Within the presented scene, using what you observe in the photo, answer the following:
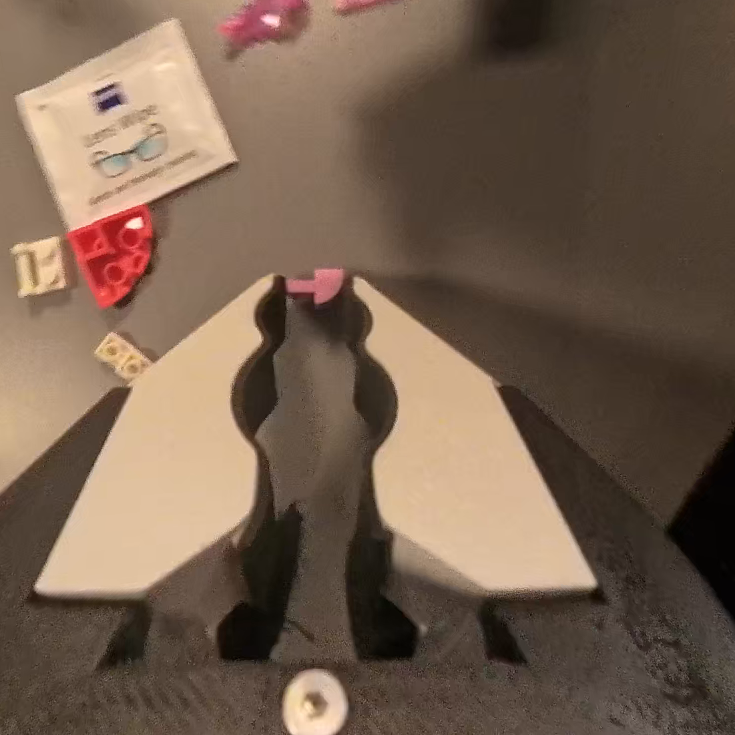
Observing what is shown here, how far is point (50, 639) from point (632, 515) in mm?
74

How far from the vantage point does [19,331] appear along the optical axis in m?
0.158

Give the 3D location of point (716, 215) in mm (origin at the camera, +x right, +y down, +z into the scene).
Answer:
(92, -42, 151)

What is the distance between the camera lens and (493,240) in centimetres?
15.3

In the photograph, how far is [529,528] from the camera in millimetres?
75

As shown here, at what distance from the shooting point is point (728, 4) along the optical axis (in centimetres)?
15.1

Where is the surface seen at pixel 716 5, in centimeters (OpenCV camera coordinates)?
(9.5, -10.0, 15.2)

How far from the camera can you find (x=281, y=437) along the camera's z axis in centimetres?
15.5

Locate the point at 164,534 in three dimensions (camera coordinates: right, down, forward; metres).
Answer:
(-0.027, 0.021, 0.069)

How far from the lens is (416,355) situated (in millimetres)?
105

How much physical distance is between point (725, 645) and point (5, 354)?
0.182 m

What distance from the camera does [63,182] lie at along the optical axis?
0.155 meters

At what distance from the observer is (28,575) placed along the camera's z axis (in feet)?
0.206

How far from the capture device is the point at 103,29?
158 mm

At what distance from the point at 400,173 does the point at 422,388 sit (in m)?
0.083
